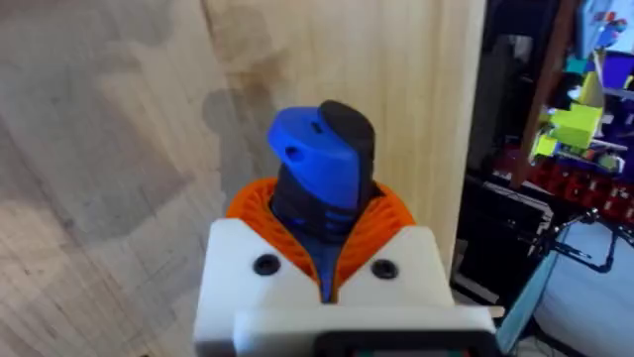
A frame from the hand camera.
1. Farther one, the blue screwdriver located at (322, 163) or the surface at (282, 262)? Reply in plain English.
The blue screwdriver located at (322, 163) is the more distant one.
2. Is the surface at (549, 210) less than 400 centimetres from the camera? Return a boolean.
true
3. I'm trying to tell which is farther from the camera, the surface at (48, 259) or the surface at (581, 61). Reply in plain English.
It's the surface at (581, 61).
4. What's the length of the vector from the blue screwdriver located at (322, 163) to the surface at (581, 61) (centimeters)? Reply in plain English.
I get 139.7 centimetres.
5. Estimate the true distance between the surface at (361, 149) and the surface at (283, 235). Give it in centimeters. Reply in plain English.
That's roughly 4.7 centimetres.
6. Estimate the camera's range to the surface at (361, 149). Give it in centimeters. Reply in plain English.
Looks like 15.1 centimetres.
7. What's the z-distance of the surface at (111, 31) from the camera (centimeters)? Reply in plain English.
Roughly 15.1 centimetres from the viewpoint.
